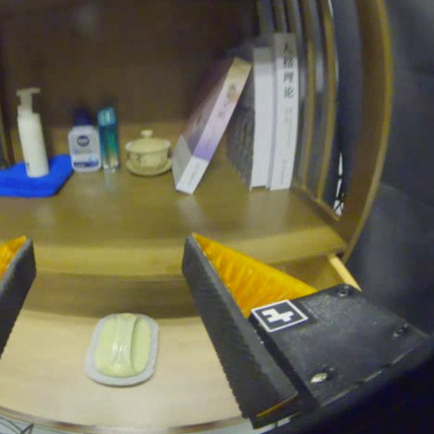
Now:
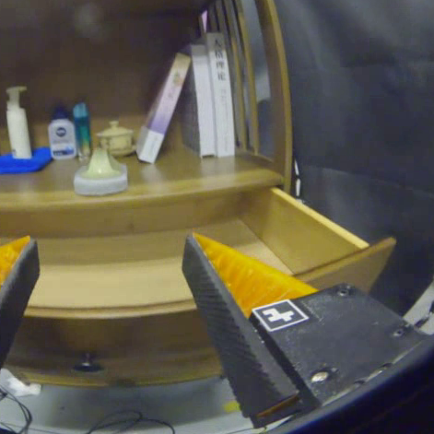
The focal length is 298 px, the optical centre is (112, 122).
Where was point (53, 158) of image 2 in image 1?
[74, 171]
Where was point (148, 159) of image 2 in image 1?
[187, 190]
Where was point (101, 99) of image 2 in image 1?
[132, 99]
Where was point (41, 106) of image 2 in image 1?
[60, 108]
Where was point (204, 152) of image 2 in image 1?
[254, 183]
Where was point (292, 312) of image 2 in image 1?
on the gripper
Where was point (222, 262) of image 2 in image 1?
on the gripper
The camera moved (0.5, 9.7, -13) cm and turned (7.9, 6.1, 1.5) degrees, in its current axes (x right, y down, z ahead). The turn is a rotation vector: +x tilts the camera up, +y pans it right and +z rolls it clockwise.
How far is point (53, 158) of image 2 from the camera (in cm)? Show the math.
In image 1: (74, 171)
Lens distortion: too large to triangulate
Depth by eye ~ 68.3 cm
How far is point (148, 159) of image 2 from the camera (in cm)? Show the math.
In image 1: (187, 190)
Lens distortion: too large to triangulate
Depth by eye ~ 56.2 cm
